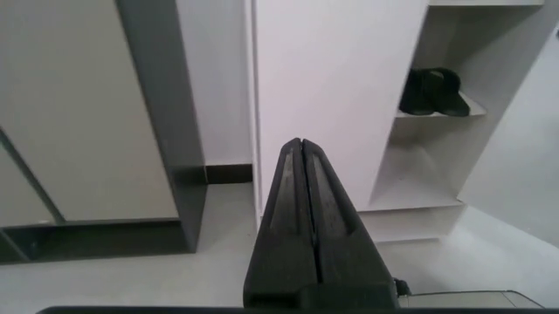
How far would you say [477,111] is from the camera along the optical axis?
590 mm

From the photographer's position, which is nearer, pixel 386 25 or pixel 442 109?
pixel 386 25

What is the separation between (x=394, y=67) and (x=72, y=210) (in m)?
0.683

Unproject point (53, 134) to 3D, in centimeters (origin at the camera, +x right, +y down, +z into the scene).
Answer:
(-38.8, -4.5, 48.1)

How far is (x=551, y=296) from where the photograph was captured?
659mm

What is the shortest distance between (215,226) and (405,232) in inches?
20.32

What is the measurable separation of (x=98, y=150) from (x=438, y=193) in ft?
2.465

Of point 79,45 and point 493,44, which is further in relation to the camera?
point 493,44

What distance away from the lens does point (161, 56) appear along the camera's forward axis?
0.509 m

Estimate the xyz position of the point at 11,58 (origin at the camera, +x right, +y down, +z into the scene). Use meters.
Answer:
(-0.388, -0.149, 0.406)

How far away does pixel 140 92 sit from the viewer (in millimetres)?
448

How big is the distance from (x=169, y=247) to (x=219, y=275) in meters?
0.148

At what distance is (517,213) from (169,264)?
0.802 metres

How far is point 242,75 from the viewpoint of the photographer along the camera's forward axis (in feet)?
2.353

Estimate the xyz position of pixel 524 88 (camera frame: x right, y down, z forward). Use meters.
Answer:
(0.441, -0.130, 0.505)

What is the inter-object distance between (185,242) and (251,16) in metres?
0.528

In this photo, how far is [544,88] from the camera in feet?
1.612

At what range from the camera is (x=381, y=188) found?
71.0cm

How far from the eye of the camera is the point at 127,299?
2.047 feet

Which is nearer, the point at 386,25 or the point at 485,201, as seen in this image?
the point at 386,25

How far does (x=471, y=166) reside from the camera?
0.631 meters
